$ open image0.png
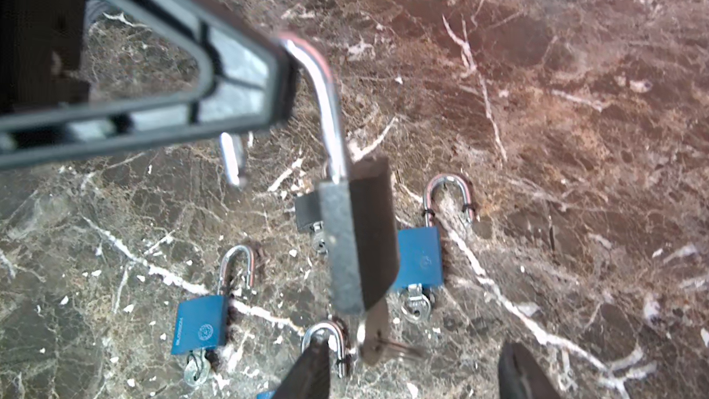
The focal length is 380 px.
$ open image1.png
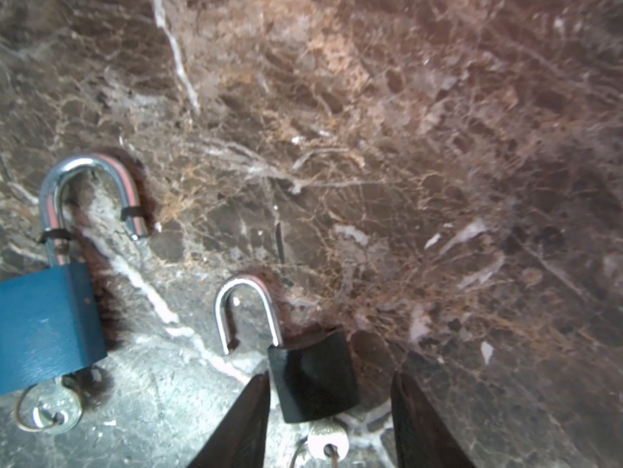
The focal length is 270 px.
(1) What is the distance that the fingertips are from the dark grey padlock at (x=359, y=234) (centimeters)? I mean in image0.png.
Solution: About 3.7 cm
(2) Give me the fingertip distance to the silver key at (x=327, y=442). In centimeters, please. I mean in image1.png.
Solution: About 3.7 cm
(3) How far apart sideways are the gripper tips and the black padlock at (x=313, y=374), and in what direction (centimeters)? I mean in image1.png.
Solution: 0.5 cm to the left
